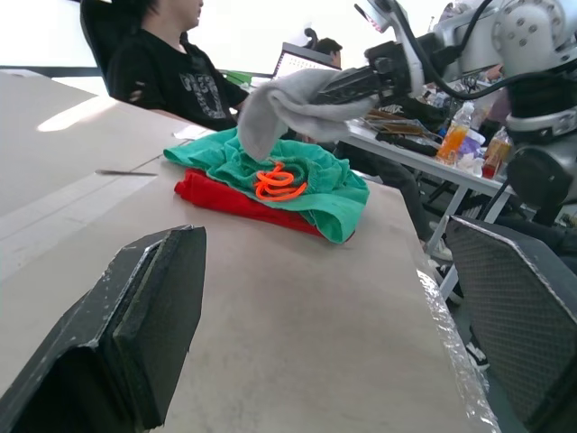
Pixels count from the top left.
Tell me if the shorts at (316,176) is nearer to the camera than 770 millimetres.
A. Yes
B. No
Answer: A
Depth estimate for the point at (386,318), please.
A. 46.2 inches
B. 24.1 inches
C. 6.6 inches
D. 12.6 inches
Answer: D
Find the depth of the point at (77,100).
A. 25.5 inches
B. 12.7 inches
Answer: A
